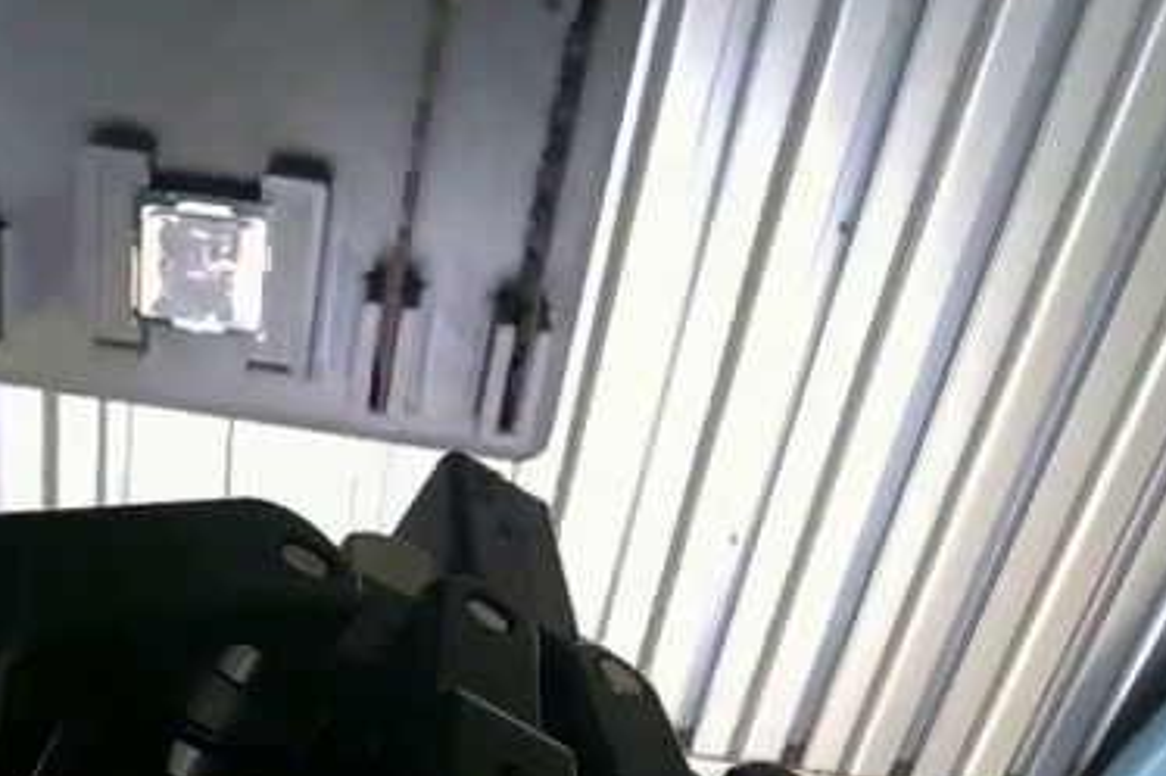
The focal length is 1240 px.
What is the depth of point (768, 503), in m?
0.381
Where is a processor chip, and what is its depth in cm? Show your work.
Position in the image: (204, 250)
Opposite edges: (198, 332), (206, 198)
Size in the image = sqrt((206 - 198)^2 + (332 - 198)^2) = 134 px
Physical size ≈ 3.6 cm
Depth = focal length * physical size / size in the image = 1240 * 3.6 / 134 = 33.3 cm
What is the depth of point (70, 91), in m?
0.318
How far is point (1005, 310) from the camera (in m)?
0.349
